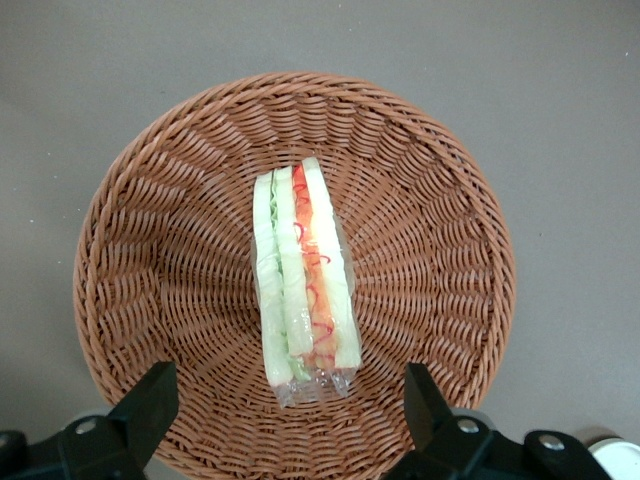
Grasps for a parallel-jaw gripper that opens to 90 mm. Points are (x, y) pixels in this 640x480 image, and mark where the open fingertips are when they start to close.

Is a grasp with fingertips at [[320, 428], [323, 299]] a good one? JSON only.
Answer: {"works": false, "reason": "slips"}

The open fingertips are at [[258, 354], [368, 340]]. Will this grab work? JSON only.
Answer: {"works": true}

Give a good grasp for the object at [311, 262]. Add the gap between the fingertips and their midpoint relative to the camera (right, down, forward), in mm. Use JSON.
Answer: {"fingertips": [[249, 333], [372, 299]], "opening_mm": 69, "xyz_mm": [-6, 38, 211]}

